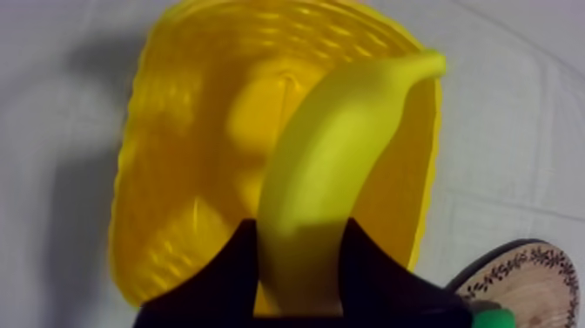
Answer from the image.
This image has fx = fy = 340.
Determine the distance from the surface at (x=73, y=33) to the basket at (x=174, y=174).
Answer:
19.6 centimeters
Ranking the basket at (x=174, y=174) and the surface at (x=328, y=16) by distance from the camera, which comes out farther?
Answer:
the basket at (x=174, y=174)
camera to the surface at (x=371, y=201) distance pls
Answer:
24.9 centimeters
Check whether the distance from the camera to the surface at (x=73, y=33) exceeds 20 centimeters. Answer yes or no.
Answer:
yes
